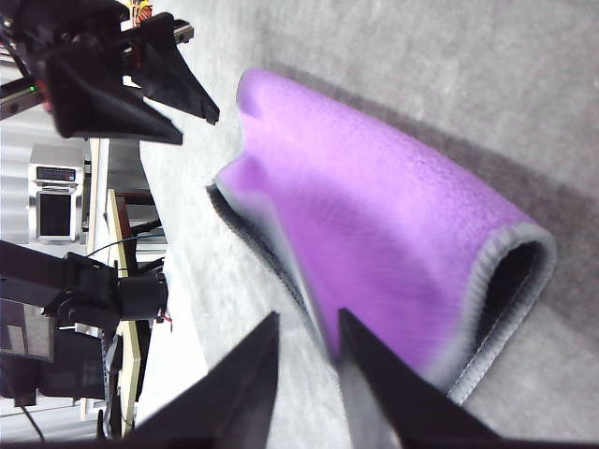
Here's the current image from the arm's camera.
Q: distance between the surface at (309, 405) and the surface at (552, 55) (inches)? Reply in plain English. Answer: 8.4 inches or so.
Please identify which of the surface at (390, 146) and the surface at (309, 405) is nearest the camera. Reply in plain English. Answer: The closer one is the surface at (390, 146).
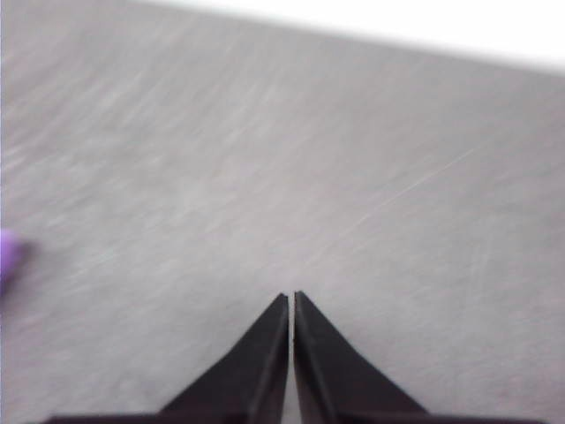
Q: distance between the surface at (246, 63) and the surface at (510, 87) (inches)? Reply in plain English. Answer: 14.0 inches or so.
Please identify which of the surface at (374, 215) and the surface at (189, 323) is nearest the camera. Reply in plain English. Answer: The closer one is the surface at (189, 323).
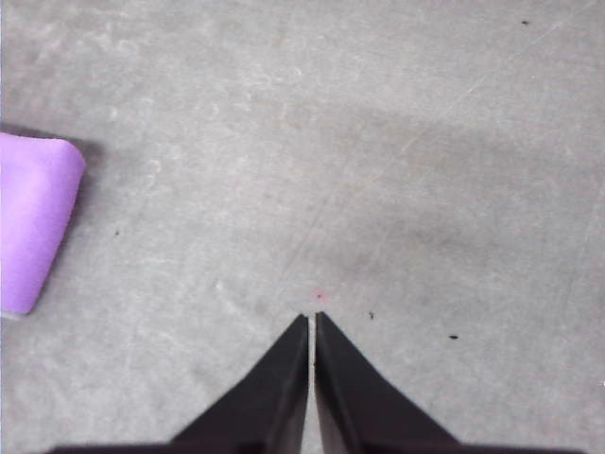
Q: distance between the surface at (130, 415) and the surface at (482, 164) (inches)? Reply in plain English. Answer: 11.6 inches or so.
